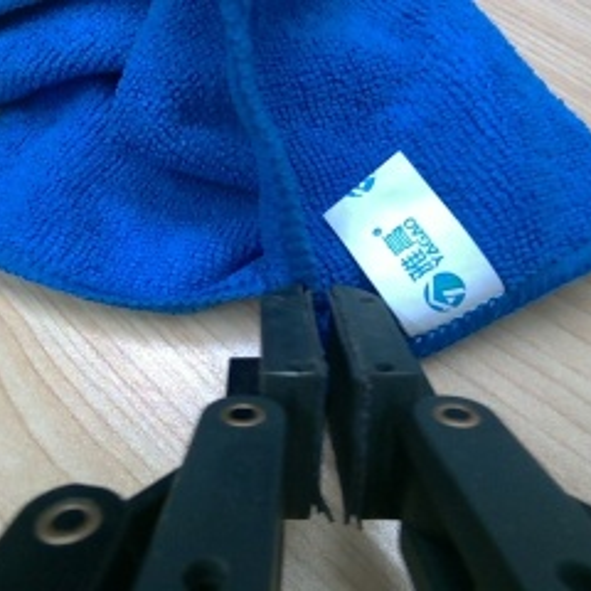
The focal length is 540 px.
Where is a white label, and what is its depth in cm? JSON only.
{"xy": [429, 269], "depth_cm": 10.4}
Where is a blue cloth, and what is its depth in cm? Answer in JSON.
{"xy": [200, 116], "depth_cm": 10.6}
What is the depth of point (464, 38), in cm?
12.8
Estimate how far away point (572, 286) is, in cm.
12.3
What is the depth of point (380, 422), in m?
0.071
